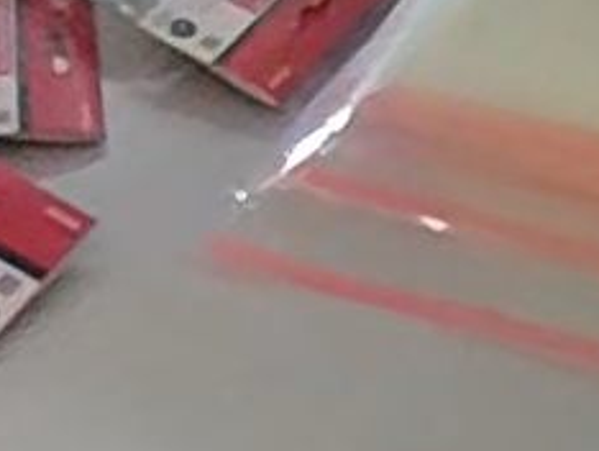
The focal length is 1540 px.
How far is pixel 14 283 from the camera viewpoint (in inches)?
19.93

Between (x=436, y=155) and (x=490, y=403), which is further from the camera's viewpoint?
(x=436, y=155)

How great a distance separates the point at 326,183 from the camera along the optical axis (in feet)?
1.807

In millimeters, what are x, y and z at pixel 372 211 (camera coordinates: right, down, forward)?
(26, -5, 539)

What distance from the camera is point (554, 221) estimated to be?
1.766ft

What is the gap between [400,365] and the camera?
479 mm

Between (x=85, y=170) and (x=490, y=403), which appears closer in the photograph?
(x=490, y=403)

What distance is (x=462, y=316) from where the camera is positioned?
50.2 centimetres

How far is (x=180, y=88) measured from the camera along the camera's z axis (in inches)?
22.72

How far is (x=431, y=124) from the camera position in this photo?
0.576m

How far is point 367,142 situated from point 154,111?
7.9 centimetres

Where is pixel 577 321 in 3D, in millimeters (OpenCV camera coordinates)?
(92, 32, 507)

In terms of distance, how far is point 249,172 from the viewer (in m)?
0.548

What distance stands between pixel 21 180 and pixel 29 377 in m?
0.087

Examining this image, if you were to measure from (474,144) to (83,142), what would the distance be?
0.468 ft

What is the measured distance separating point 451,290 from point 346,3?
5.94 inches

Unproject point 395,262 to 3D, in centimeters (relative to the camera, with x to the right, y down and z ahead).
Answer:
(3.2, 1.3, 51.8)

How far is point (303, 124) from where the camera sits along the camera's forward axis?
1.882ft

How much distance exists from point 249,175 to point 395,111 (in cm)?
6.9

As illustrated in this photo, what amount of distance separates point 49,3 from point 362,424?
0.234 m
